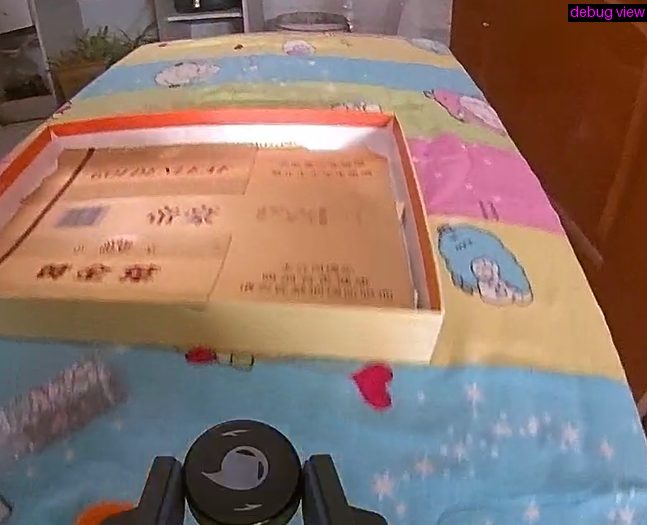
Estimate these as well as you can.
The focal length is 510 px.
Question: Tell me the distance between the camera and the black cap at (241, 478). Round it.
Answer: About 0.11 meters.

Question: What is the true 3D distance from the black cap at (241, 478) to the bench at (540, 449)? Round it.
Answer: About 0.15 meters.

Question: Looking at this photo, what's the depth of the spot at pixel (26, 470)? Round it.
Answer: About 0.18 meters.

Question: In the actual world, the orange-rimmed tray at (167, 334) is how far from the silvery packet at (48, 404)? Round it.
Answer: About 0.07 meters.

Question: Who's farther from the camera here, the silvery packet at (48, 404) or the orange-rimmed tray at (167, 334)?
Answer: The orange-rimmed tray.

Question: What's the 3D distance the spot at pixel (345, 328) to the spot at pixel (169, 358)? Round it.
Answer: About 0.09 meters.

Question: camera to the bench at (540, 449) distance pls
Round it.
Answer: About 0.20 meters.

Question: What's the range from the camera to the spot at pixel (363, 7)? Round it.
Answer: About 2.04 meters.

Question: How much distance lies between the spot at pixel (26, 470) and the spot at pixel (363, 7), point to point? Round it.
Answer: About 2.26 meters.

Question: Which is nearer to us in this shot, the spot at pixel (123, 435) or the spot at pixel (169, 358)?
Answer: The spot at pixel (123, 435).

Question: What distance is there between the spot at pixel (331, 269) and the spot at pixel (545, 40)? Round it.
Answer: About 0.72 meters.

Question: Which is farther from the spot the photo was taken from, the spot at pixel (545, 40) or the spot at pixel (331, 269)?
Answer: The spot at pixel (545, 40).

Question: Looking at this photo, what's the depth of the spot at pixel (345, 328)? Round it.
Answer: About 0.23 meters.

